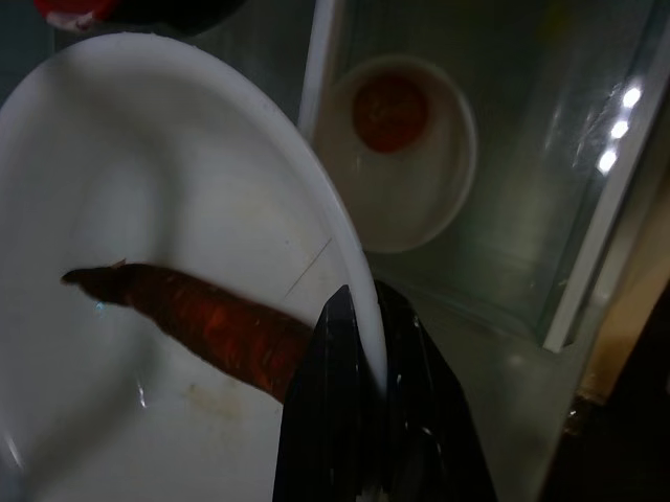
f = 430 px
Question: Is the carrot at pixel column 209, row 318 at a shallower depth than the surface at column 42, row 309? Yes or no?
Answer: yes

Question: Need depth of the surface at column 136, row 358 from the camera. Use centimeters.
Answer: ~16.7 cm

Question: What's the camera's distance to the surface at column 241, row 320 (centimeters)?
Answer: ~13.3 cm

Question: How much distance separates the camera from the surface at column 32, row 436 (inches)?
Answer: ~6.1 in

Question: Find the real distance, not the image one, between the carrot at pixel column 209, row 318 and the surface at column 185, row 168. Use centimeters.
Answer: ~4.9 cm

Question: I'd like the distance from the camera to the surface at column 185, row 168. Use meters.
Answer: ~0.139 m

